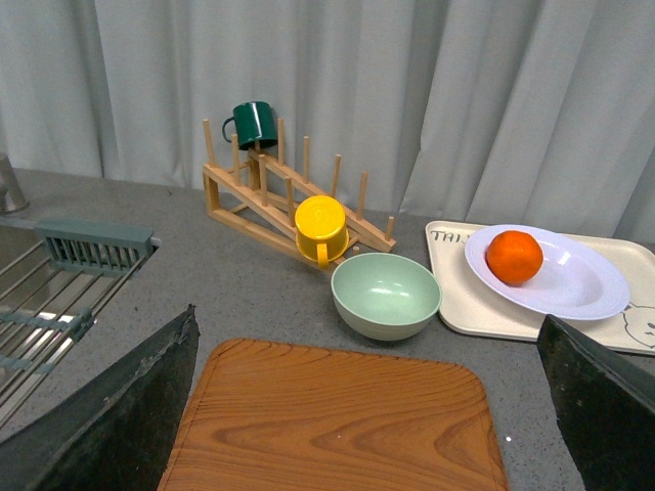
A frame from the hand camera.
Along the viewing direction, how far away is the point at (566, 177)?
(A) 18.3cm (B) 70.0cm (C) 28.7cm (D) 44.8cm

B

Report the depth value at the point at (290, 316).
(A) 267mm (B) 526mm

B

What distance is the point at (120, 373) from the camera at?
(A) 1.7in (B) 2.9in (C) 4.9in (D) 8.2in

B

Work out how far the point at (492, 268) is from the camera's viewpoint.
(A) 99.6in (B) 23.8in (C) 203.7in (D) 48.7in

B

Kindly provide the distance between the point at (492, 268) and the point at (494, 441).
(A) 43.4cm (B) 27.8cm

B

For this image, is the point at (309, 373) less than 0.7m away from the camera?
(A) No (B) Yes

B

